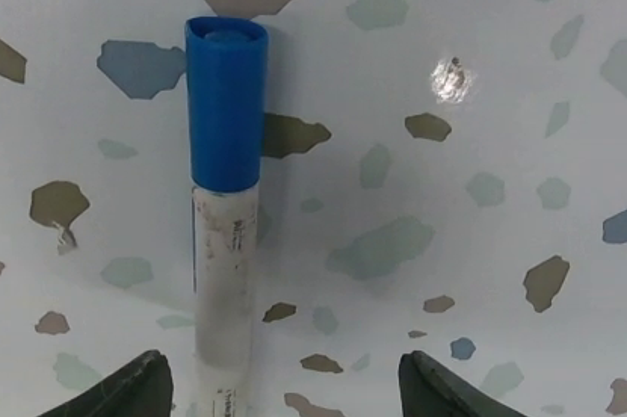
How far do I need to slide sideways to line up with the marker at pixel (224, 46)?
1.0 cm to the left.
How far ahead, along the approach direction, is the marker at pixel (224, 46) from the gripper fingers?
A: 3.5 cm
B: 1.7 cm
B
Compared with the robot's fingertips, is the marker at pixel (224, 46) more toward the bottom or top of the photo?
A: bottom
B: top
B
